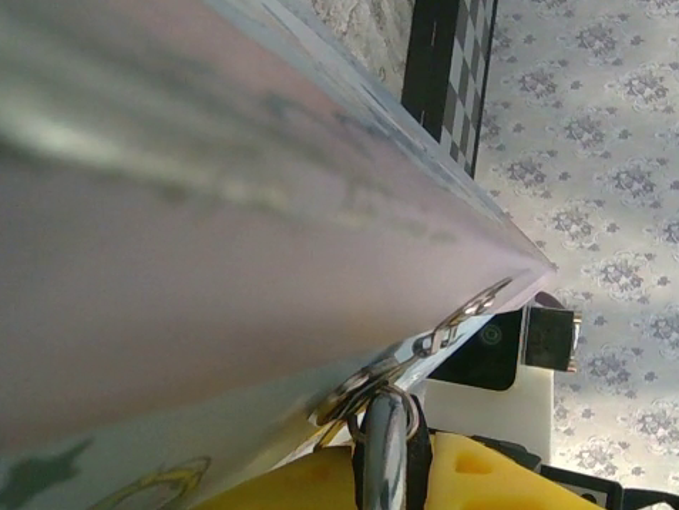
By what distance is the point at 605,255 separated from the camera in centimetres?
66.6

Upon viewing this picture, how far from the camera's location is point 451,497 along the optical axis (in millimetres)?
70

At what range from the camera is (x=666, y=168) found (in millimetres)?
646

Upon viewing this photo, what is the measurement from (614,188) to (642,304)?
0.14 meters

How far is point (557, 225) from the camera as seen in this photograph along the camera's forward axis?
68.9 centimetres

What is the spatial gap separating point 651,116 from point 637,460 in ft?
1.37

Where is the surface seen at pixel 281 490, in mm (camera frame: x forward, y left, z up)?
(74, 8, -31)

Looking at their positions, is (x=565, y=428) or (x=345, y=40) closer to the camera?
(x=345, y=40)

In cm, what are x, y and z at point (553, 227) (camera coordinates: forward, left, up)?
(69.1, -27.0, 3.5)

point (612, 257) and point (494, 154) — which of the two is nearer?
point (612, 257)

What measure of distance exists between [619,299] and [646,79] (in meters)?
0.27

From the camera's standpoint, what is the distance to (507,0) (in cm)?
72.4

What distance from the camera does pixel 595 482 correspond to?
0.19m

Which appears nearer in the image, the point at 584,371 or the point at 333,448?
the point at 333,448

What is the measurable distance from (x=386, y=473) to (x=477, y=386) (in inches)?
5.75

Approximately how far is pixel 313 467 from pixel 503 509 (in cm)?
2.7

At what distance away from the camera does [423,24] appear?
19.30 inches

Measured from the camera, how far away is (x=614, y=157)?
66.8cm

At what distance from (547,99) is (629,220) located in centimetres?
18.5

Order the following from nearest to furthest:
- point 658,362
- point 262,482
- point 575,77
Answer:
1. point 262,482
2. point 658,362
3. point 575,77

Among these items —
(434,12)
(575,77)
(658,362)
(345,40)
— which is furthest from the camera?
(575,77)

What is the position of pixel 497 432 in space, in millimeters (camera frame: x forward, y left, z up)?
(206, -60, -67)

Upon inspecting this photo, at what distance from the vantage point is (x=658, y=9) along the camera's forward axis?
0.66 meters
